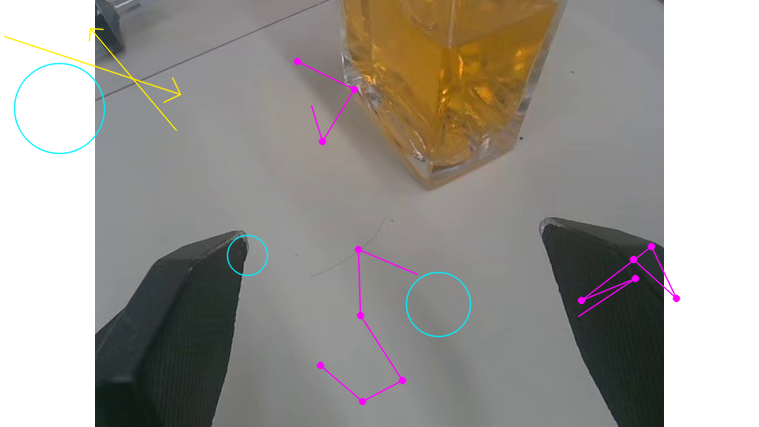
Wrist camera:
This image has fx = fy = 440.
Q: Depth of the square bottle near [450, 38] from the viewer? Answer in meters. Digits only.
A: 0.143
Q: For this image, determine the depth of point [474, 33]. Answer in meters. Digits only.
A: 0.145
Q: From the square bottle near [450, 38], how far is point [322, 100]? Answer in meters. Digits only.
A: 0.110
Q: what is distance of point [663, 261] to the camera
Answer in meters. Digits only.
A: 0.074
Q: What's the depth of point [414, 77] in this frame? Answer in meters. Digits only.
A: 0.171
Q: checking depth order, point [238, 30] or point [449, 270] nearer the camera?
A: point [449, 270]
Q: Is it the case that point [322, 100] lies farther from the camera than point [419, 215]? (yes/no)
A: yes
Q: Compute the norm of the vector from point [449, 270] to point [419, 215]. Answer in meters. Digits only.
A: 0.029
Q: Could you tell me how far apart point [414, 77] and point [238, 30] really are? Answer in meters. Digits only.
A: 0.164
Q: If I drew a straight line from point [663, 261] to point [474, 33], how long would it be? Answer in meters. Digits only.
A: 0.100
